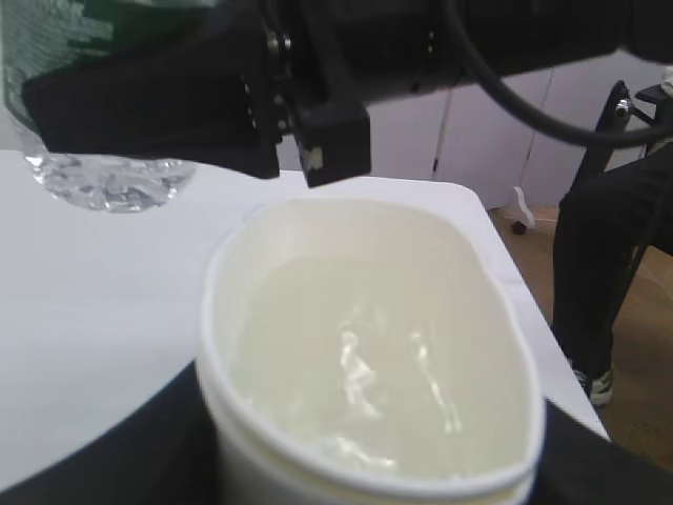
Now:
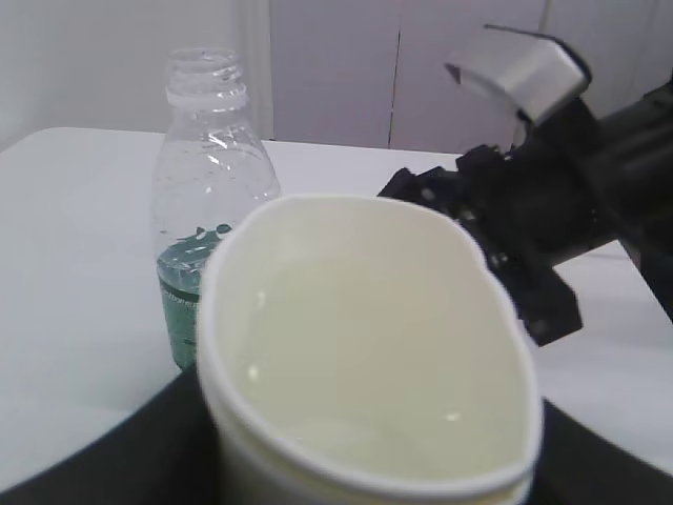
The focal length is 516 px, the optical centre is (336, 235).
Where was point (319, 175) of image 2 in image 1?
[218, 195]
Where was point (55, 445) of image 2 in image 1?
out of view
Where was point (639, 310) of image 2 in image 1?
[530, 336]
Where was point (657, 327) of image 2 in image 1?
[546, 354]
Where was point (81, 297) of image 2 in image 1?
out of view
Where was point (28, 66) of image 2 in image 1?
out of view
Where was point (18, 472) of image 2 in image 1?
out of view
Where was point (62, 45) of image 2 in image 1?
out of view
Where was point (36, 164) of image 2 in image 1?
out of view
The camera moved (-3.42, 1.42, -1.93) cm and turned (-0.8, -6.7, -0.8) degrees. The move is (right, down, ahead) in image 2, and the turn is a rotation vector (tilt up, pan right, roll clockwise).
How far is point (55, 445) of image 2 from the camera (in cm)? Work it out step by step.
Same point in image 1: out of view, so can't triangulate
Depth by eye: about 24.5 cm
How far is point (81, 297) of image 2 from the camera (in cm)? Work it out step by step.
Same point in image 1: out of view, so can't triangulate
Depth by eye: about 33.7 cm
